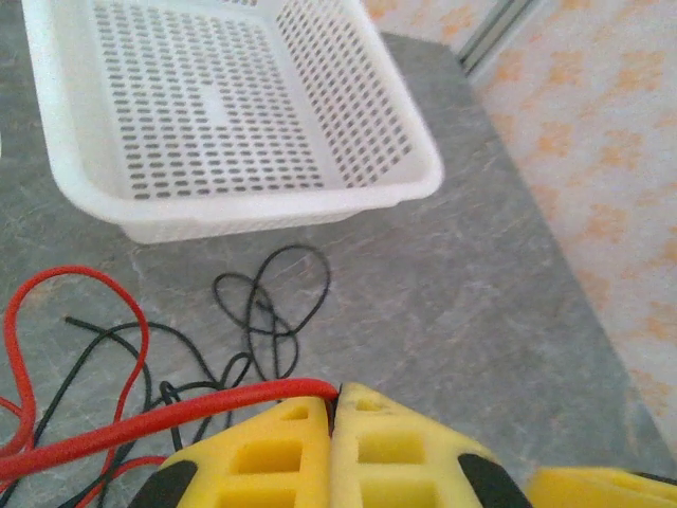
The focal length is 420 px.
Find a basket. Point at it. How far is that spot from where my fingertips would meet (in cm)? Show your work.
Where the fingertips would meet: pixel (338, 409), depth ≈ 9.4 cm
Basket: pixel (201, 116), depth ≈ 37.8 cm
Ahead = object depth − fingertip depth = 37.8 − 9.4 = 28.4 cm
Right of the fingertips ≈ -12.1 cm
Down from the fingertips ≈ -16.0 cm
Straight-line distance = √(ahead² + right² + down²) = √(28.4² + (-12.1)² + (-16.0)²) = 34.8 cm
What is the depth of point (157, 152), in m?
0.342
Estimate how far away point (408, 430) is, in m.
0.071
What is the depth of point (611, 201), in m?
0.540
